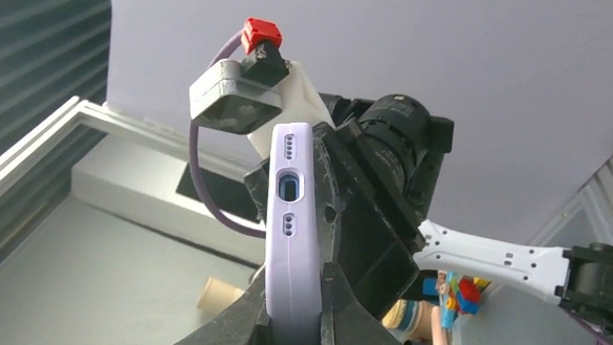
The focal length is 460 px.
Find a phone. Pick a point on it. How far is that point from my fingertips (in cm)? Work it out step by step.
Where the fingertips would meet: pixel (307, 266), depth ≈ 14.9 cm
Phone: pixel (292, 265), depth ≈ 10.1 cm
Forward = object depth − fingertip depth = 10.1 − 14.9 = -4.8 cm
Right of the fingertips ≈ -0.1 cm
Down from the fingertips ≈ -0.6 cm
Distance = √(forward² + right² + down²) = √((-4.8)² + (-0.1)² + (-0.6)²) = 4.8 cm
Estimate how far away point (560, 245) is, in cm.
81.6
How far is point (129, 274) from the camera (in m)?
3.11
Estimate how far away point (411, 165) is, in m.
0.31
